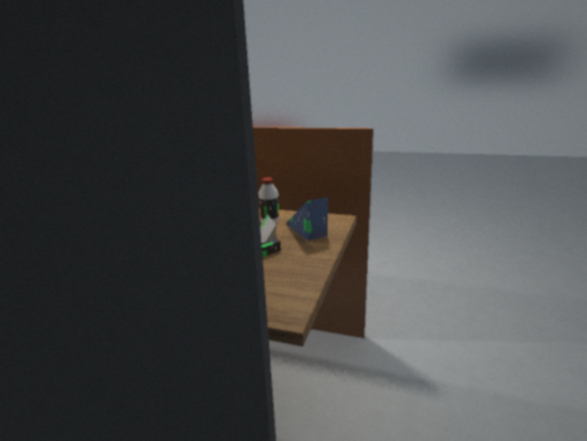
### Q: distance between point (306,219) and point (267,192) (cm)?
17

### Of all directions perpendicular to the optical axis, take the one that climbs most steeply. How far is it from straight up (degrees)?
22

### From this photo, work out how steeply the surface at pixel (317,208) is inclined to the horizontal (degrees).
90

